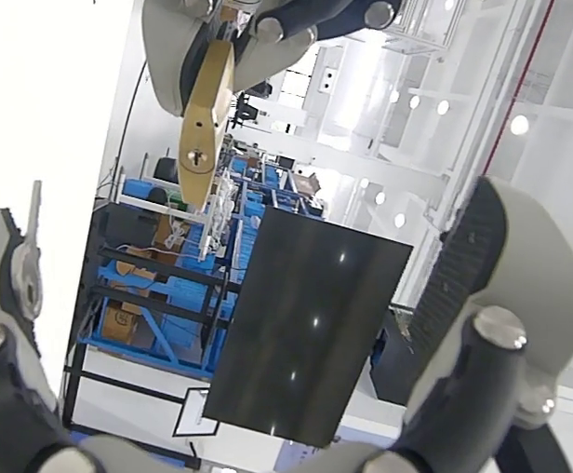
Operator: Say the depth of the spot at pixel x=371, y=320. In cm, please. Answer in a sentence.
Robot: In camera coordinates, the spot at pixel x=371, y=320 has a depth of 251.3 centimetres.
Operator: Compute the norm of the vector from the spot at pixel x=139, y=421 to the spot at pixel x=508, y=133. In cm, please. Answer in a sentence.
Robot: Measured point to point, the spot at pixel x=139, y=421 and the spot at pixel x=508, y=133 are 681.8 centimetres apart.
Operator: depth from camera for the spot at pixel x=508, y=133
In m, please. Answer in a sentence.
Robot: The spot at pixel x=508, y=133 sits 7.377 metres from the camera.
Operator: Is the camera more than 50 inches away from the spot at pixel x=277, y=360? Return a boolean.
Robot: true
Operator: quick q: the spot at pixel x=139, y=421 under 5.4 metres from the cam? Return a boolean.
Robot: true
